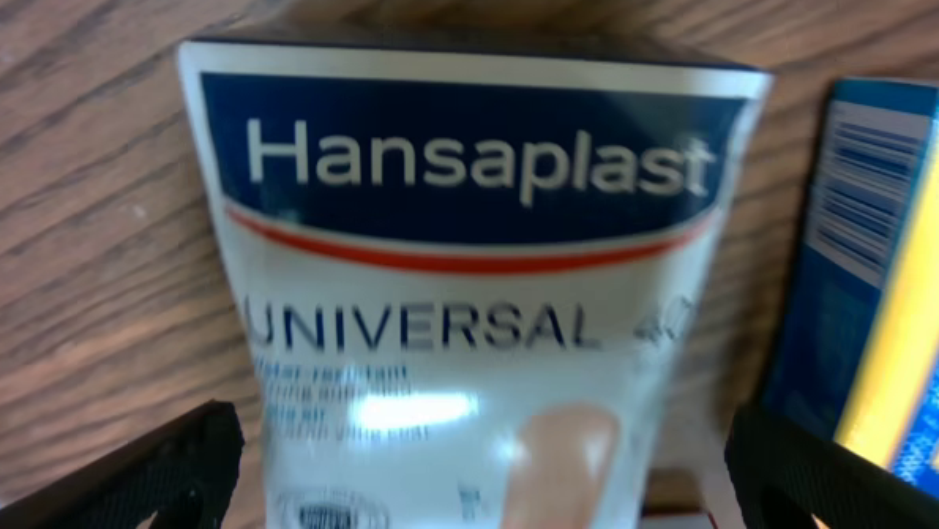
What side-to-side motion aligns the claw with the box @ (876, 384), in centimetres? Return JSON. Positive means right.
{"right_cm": 8}
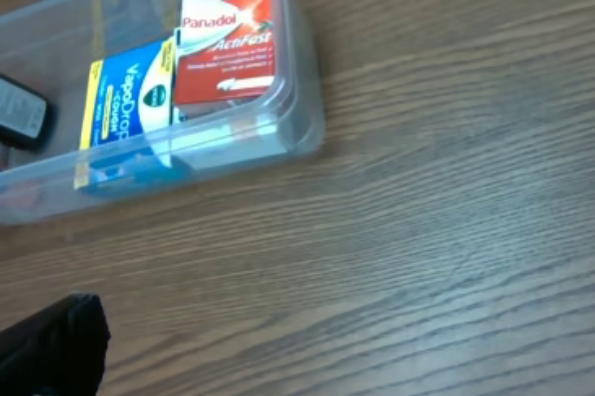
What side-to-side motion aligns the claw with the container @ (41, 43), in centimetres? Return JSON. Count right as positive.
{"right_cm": -24}
